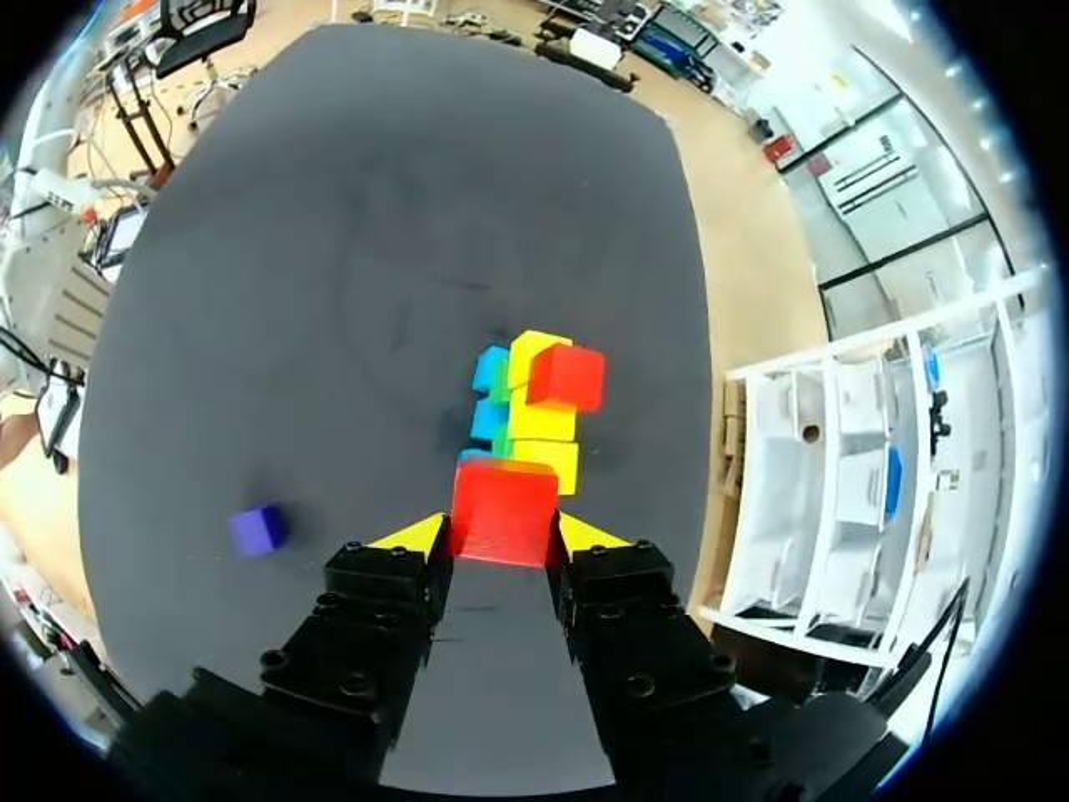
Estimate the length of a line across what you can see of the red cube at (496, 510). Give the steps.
Actual span ≈ 2.8 cm
Edges: (453, 506), (551, 516)
Span in the image = √((551 - 453)² + (516 - 506)²) = 99 px
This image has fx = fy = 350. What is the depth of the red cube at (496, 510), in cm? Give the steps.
Depth = focal length · actual span / span in the image = 350 · 2.8 / 99 = 9.9 cm
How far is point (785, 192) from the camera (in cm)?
220.6
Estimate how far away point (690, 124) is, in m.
1.788
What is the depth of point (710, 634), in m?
1.180
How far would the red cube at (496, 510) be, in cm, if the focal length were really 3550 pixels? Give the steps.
Depth = focal length · actual span / span in the image = 3550 · 2.8 / 99 = 100.4 cm
